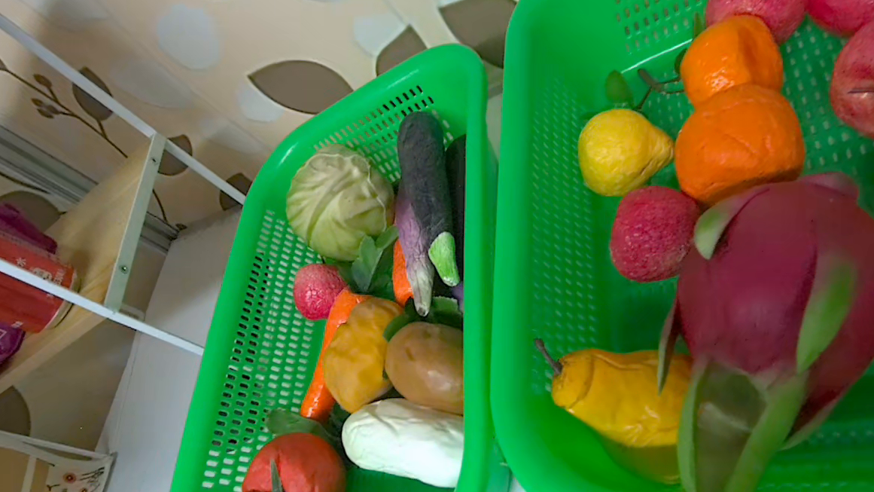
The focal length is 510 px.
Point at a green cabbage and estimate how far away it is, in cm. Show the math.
Pixel: (341, 196)
Edge pixels: (302, 167), (372, 236)
Size in the image = sqrt((372 - 302)^2 + (236 - 167)^2) = 98 px
Real size: about 8.0 cm
Distance from the camera = focal length * real size / size in the image = 510 * 8.0 / 98 = 41.6 cm
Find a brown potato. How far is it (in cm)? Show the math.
Pixel: (426, 346)
Edge pixels: (424, 322), (424, 405)
Size in the image = 405 - 322 = 83 px
Real size: about 5.4 cm
Distance from the camera = focal length * real size / size in the image = 510 * 5.4 / 83 = 33.2 cm
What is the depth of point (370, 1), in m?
0.470
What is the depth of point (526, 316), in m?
0.270
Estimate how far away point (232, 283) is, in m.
0.456
